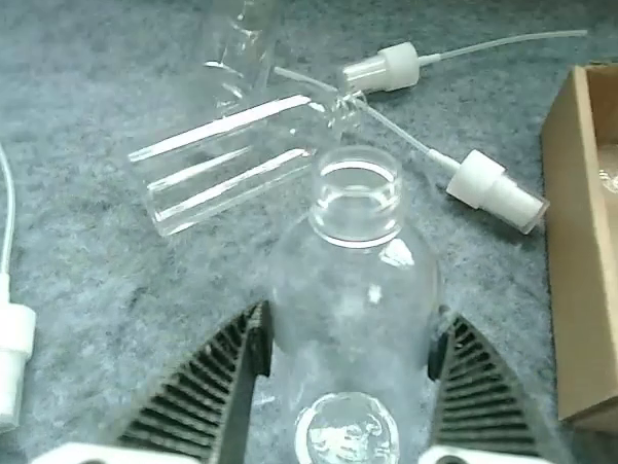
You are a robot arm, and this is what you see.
- the spot at (208, 42) depth from viewpoint: 29 cm
- the spot at (489, 253) depth (from camera): 21 cm
- the spot at (330, 63) depth estimate: 28 cm
- distance from camera to the spot at (58, 45): 29 cm
- real distance the spot at (262, 19) to the spot at (183, 383): 27 cm
